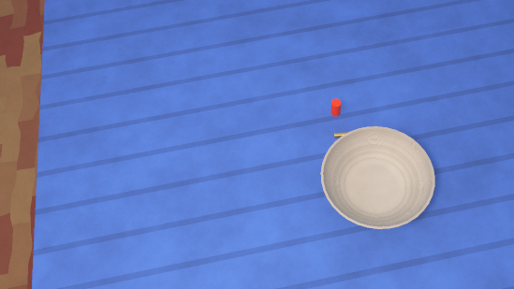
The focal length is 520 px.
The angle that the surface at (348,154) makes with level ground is 42 deg.
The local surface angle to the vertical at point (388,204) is 89 deg.
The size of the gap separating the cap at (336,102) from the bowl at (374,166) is 50 mm.
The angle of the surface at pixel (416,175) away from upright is 47 deg.
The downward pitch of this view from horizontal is 60 deg.
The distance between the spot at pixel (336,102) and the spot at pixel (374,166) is 104 mm.
